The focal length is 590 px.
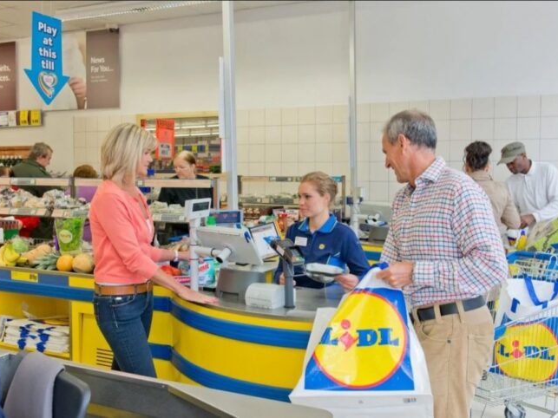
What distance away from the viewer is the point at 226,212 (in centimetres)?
361

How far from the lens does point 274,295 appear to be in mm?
2945

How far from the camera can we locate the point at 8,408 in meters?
1.72

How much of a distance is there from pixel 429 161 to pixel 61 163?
27.8ft

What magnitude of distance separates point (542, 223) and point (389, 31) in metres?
3.82

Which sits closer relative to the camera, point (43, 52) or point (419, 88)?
point (43, 52)

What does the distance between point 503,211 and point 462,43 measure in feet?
10.8

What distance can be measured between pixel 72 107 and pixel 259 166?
11.3 ft

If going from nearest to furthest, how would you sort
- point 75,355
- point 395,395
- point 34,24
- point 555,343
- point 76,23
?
point 395,395
point 555,343
point 75,355
point 34,24
point 76,23

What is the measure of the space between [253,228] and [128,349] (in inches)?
38.0

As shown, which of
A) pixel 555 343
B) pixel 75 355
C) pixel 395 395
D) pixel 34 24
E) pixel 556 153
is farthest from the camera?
pixel 556 153

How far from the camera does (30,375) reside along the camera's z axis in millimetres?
1699

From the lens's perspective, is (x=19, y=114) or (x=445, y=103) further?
(x=19, y=114)

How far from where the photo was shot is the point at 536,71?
6.94 metres

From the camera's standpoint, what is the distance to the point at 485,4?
7.13 m

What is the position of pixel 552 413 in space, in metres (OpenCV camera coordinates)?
(1.49, 1.12, 3.20)

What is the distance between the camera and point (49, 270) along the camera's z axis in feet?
13.8

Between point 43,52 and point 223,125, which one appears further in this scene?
point 43,52

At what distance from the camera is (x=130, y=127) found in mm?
2874

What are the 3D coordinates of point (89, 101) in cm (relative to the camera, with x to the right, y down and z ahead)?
(-306, -173, 947)

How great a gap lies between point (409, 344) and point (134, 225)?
1.44 m

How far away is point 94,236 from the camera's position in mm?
2872

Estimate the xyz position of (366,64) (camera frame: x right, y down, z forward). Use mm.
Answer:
(1165, -1920, 7778)
